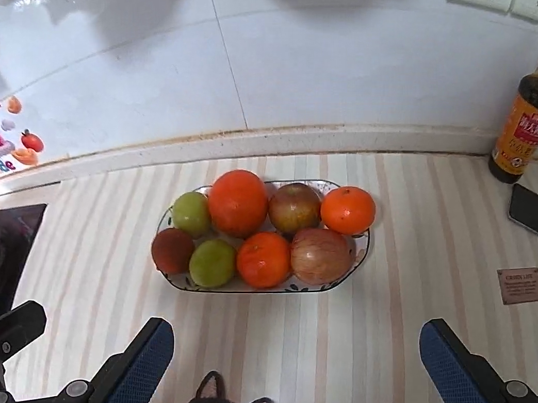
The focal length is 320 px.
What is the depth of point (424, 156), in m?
0.46
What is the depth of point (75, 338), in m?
0.36
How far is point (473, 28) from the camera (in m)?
0.29
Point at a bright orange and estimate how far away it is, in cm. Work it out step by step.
Location: (347, 209)
Edges: (321, 211), (375, 211)
Size in pixels = 375 − 321 = 54 px
Physical size ≈ 6.1 cm
Depth = focal length × physical size ÷ size in pixels = 320 × 6.1 ÷ 54 = 36.1 cm
